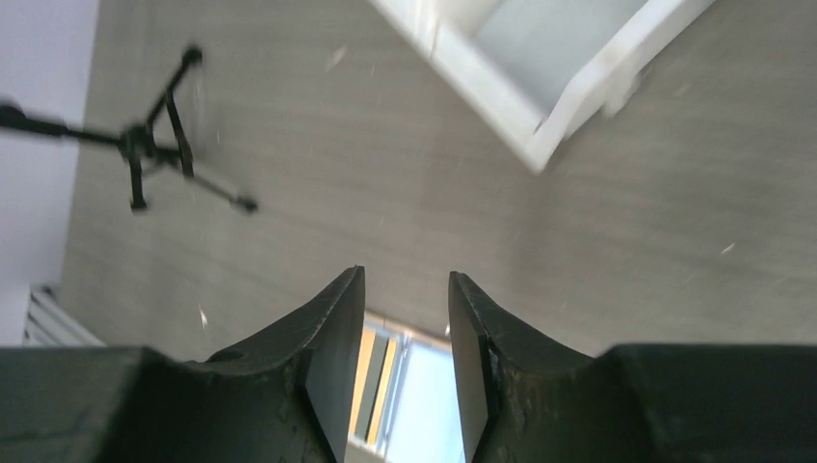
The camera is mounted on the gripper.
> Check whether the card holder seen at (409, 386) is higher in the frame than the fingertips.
no
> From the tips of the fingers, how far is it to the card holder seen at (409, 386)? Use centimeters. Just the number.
18
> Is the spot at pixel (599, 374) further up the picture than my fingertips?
no
